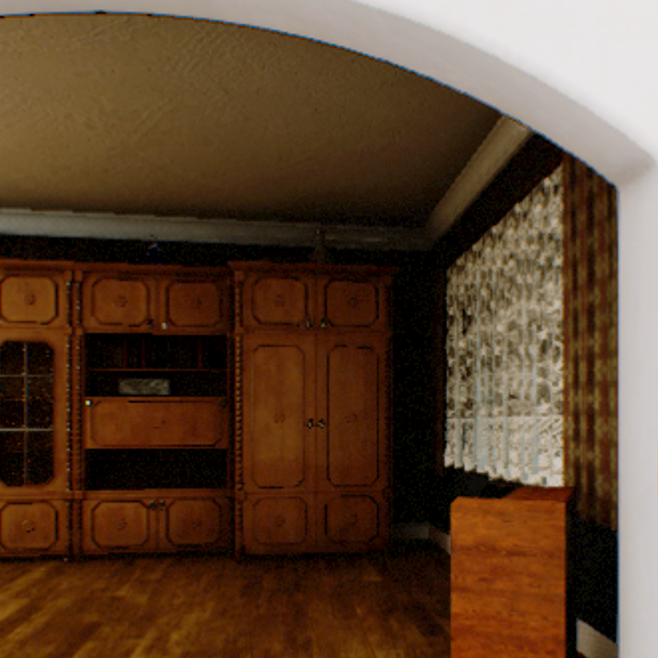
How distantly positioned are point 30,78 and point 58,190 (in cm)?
192

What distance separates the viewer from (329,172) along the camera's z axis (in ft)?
17.6

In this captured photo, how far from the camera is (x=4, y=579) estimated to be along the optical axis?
488 centimetres

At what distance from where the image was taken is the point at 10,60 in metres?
3.96

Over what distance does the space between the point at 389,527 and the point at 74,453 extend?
283 cm

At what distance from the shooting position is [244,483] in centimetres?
545

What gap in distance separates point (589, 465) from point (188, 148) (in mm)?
3638

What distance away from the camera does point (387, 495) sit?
18.0 ft

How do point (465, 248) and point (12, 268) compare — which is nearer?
point (465, 248)

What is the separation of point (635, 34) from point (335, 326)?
3.84 m

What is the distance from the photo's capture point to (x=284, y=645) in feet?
10.6

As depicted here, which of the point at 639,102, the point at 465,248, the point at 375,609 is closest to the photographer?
the point at 639,102

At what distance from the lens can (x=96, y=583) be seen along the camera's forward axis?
4694mm

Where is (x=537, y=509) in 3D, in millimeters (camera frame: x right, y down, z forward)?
(814, 707, 2348)

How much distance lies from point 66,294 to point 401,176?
3048mm

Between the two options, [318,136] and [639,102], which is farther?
[318,136]

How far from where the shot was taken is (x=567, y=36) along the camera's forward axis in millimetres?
2055

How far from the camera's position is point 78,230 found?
6564 mm

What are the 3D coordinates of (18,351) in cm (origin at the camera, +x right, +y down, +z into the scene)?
(-279, 26, 608)

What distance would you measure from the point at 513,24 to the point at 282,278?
151 inches

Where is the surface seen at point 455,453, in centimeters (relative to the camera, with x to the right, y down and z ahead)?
(125, 124, 603)

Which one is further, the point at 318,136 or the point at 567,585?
the point at 318,136

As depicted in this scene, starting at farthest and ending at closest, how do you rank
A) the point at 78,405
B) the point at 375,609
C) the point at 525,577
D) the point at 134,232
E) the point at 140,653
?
the point at 134,232
the point at 78,405
the point at 375,609
the point at 140,653
the point at 525,577
